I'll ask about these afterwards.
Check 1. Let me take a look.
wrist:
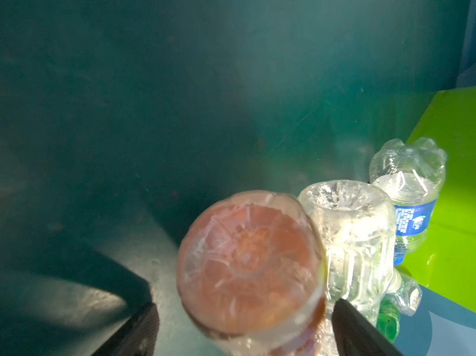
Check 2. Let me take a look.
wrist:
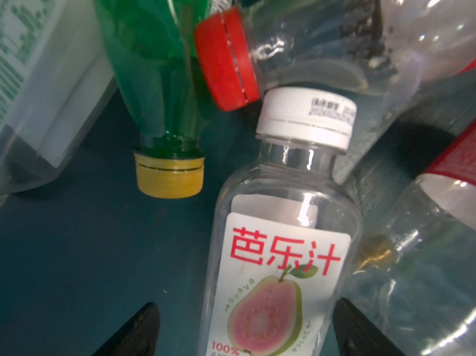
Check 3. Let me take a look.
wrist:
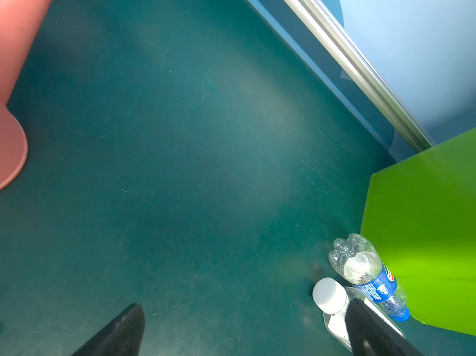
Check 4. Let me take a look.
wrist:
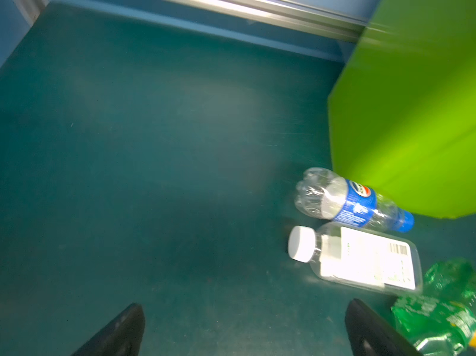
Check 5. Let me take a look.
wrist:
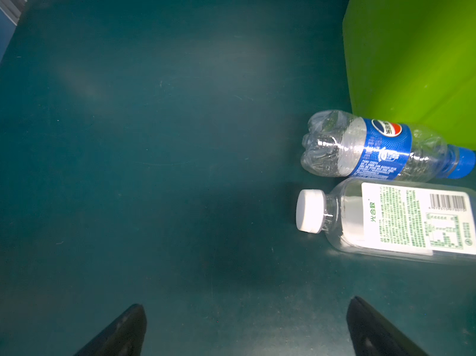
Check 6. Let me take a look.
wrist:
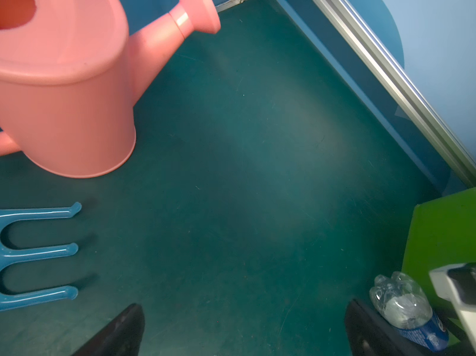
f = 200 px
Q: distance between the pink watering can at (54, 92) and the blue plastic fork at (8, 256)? 13.7 cm
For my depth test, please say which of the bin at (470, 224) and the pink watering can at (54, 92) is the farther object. the bin
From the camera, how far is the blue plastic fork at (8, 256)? 15.6 cm
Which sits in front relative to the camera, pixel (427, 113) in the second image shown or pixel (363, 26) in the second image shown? pixel (363, 26) in the second image shown
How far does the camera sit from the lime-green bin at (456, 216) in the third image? 24.8 cm
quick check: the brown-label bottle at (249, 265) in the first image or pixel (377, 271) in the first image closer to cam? the brown-label bottle at (249, 265) in the first image
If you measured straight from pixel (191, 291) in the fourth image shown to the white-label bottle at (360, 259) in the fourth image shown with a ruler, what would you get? 19.7 cm
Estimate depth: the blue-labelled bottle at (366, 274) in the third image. 25.8 cm
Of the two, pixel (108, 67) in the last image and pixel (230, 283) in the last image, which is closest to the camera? pixel (108, 67) in the last image
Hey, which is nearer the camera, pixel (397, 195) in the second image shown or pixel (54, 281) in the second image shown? pixel (397, 195) in the second image shown
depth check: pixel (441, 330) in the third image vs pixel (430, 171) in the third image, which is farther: pixel (441, 330) in the third image
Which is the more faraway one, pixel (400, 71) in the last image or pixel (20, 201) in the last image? pixel (400, 71) in the last image
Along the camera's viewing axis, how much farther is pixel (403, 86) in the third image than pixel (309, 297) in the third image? 14.5 cm
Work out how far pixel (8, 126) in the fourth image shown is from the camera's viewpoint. 27.6 cm
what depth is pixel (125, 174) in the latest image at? 21.3 cm
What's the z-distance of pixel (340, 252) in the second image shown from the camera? 7.6 cm
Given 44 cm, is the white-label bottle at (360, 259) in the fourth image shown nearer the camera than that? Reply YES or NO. YES
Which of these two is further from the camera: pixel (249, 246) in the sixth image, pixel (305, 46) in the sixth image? pixel (305, 46) in the sixth image
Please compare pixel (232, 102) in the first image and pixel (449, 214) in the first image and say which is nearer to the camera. pixel (232, 102) in the first image
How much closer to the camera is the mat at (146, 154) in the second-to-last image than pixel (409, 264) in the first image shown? 5.1 cm
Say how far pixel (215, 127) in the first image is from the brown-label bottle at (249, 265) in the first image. 6.2 cm
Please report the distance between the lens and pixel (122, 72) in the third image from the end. 34.7 cm
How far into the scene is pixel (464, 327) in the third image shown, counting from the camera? 29.0 cm
